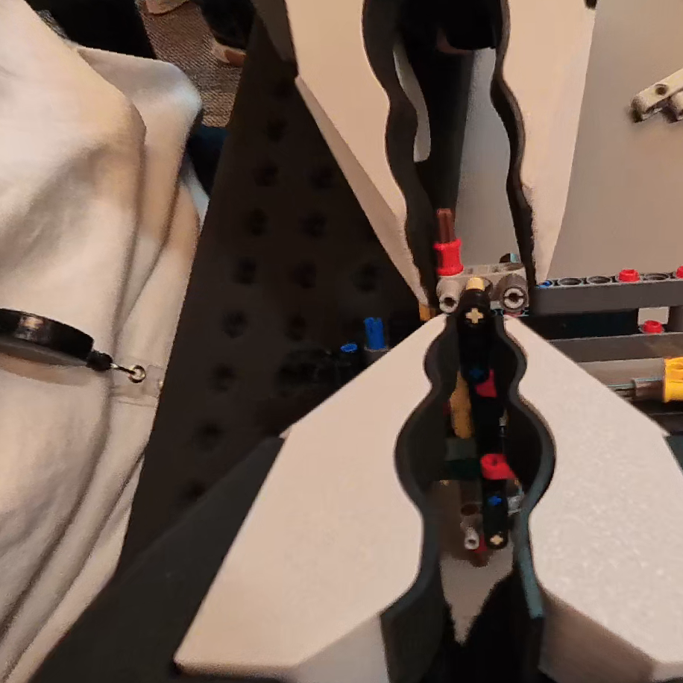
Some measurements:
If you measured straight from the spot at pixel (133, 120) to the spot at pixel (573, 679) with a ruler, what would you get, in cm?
About 28.7 centimetres

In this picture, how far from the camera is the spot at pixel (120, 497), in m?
About 0.269 metres

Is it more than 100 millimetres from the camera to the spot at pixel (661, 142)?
Yes

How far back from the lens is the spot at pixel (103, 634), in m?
About 0.072 metres

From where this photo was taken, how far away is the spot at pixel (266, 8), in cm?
About 16.0 centimetres

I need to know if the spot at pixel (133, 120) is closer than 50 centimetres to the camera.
Yes

